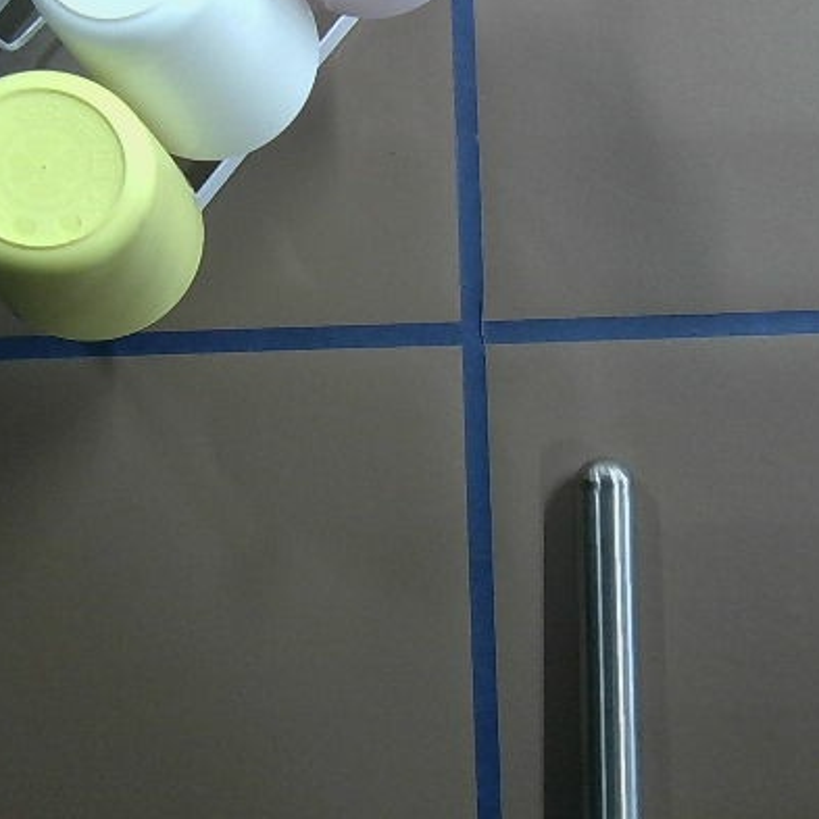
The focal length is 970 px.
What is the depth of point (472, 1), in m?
0.415
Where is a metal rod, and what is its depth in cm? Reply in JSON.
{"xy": [605, 505], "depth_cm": 38.2}
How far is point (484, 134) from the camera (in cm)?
41.1
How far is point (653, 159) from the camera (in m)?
0.408
